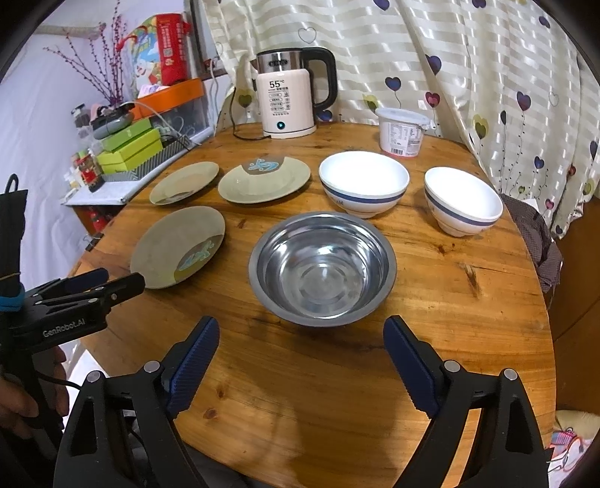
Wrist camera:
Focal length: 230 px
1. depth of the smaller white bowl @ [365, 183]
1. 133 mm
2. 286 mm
2.
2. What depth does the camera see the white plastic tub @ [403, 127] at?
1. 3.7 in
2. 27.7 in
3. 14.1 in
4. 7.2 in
3.
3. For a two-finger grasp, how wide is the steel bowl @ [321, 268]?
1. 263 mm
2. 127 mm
2.
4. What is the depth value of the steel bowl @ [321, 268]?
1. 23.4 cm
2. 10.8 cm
1.
